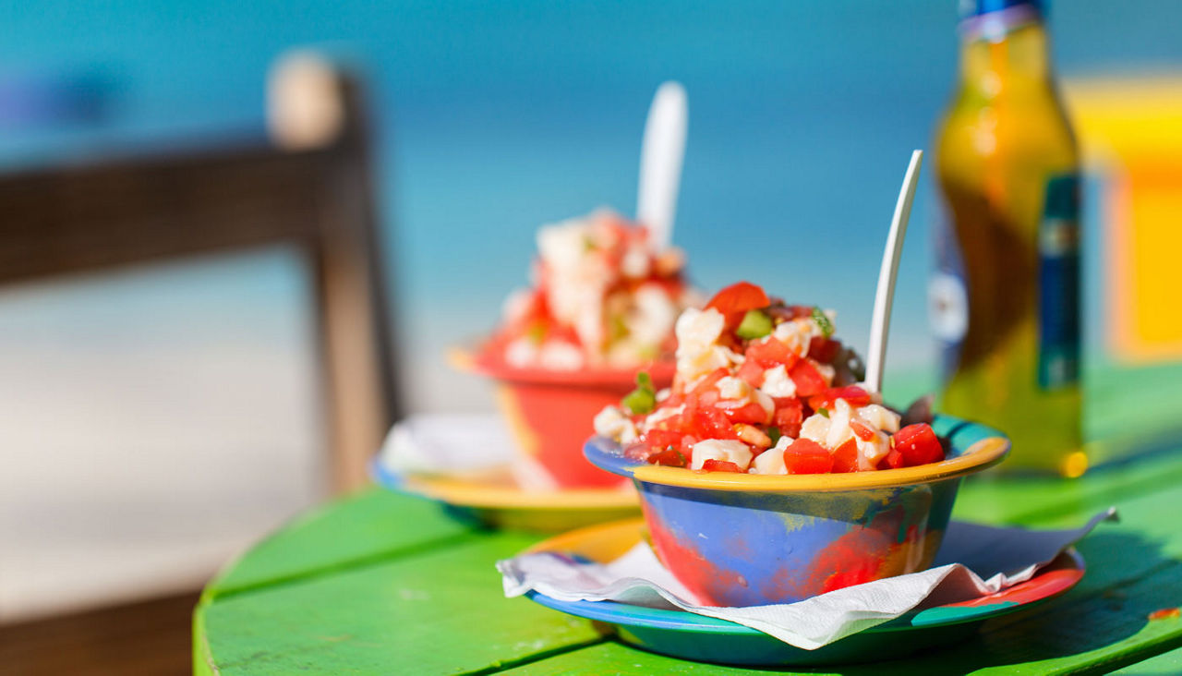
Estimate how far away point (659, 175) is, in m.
1.234
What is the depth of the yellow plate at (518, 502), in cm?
116.8
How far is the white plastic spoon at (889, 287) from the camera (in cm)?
102.4
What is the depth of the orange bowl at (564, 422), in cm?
118.7
